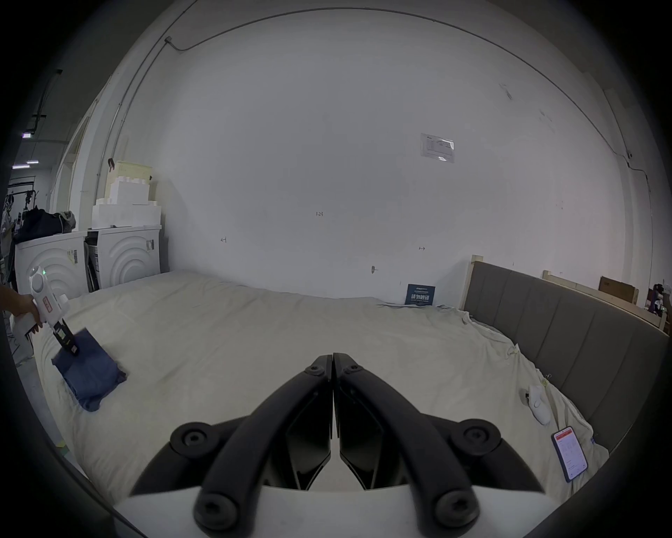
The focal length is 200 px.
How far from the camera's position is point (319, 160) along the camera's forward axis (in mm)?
1045

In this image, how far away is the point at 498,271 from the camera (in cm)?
73.4

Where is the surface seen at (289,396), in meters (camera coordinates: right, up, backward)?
(-0.018, -0.048, -0.064)

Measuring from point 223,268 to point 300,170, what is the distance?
817mm

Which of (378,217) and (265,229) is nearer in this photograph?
(378,217)

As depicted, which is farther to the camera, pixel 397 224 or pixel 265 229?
pixel 265 229

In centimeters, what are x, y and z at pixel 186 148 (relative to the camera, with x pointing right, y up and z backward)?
(-119.8, 97.0, -109.5)

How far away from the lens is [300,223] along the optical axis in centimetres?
112.1

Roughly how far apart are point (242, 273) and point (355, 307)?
29.91 inches

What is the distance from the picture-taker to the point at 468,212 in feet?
3.31

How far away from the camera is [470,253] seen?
3.450ft

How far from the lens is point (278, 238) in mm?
1148

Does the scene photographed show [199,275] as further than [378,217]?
Yes

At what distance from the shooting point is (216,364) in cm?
42.3

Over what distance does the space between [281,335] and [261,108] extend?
4.612 ft

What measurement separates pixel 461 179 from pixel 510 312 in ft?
2.70

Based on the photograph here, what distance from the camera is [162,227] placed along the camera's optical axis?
1.21 m

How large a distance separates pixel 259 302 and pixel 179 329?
41.0cm

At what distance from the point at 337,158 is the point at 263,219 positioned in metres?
0.57

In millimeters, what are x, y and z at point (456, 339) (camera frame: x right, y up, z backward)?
(458, -269, -643)

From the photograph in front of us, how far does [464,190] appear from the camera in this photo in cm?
98.8
